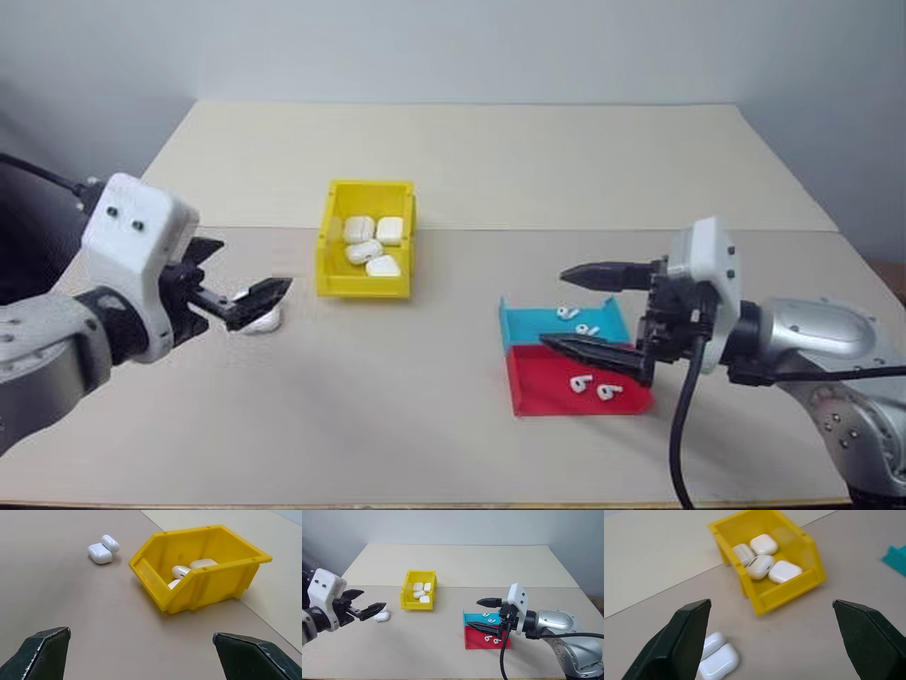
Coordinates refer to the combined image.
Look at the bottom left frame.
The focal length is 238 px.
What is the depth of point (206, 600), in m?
0.34
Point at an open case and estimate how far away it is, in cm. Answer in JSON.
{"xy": [103, 549], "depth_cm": 43.1}
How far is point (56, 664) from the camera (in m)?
0.08
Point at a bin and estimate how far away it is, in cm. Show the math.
Pixel: (201, 586)
Edges: (138, 578), (267, 554)
Apparent size = √((267 − 138)² + (578 − 554)²) = 131 px
True size ≈ 18.7 cm
Depth = focal length × true size ÷ apparent size = 238 × 18.7 ÷ 131 = 34.0 cm
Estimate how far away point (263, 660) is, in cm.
7.0
